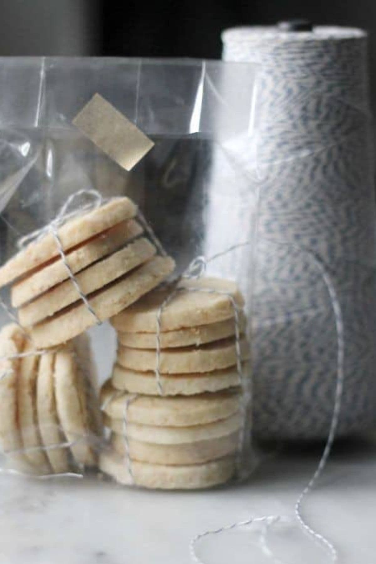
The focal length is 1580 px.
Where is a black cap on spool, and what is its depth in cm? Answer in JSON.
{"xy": [295, 25], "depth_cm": 69.0}
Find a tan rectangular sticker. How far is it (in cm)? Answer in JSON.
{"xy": [112, 132], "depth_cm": 65.0}
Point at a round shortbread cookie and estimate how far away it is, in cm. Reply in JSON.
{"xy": [102, 303], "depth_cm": 63.0}
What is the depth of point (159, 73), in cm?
65.4
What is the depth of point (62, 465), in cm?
66.7
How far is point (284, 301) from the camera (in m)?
0.686
